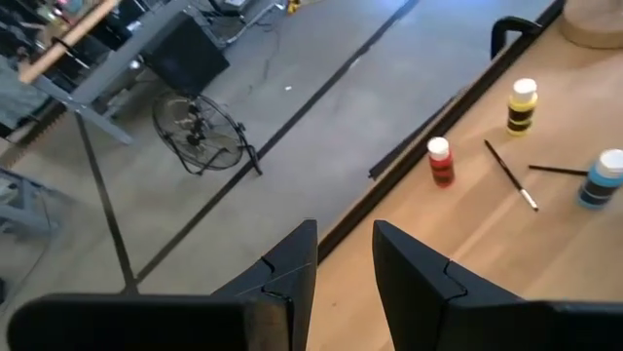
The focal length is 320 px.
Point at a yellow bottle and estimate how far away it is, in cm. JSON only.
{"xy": [522, 100], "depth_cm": 44.6}
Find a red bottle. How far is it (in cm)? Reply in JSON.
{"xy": [440, 155], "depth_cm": 45.2}
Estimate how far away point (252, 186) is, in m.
1.868
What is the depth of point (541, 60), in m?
0.555
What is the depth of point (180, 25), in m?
2.319
